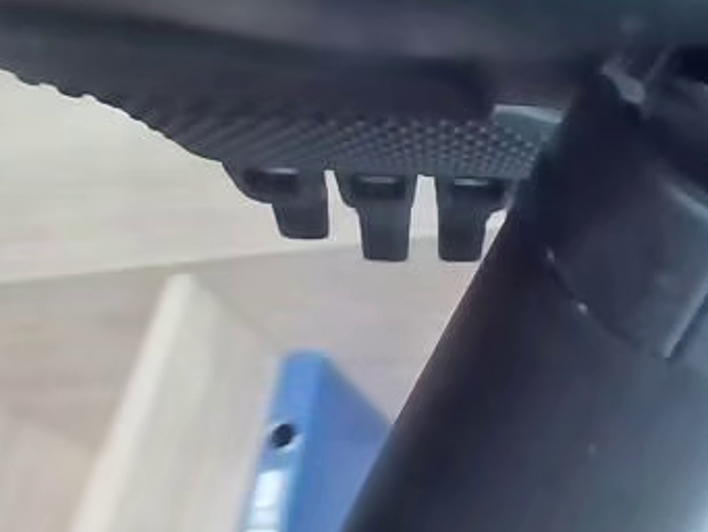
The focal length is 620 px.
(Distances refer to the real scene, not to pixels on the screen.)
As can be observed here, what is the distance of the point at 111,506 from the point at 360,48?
388mm

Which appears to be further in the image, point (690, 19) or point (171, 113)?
point (171, 113)

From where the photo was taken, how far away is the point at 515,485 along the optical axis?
49 mm

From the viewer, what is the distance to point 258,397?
500 millimetres

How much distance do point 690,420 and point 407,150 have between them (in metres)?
0.044

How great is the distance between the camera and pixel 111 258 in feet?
1.530

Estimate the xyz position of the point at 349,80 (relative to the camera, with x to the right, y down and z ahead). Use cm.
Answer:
(0.0, -1.4, 5.0)

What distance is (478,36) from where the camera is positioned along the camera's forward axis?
44 mm

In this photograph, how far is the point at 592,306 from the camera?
4.5 centimetres

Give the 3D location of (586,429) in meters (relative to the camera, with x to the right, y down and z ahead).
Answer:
(0.018, 0.013, 0.046)

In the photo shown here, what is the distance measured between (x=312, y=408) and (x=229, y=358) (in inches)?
2.99

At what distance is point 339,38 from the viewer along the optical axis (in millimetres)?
45

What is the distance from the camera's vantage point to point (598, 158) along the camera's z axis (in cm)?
4.5

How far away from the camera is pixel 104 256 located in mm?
466

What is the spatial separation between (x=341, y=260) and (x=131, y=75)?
357 millimetres

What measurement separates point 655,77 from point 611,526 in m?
0.035

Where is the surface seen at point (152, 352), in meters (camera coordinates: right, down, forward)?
(-0.127, 0.058, 0.430)

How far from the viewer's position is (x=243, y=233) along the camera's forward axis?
0.415m
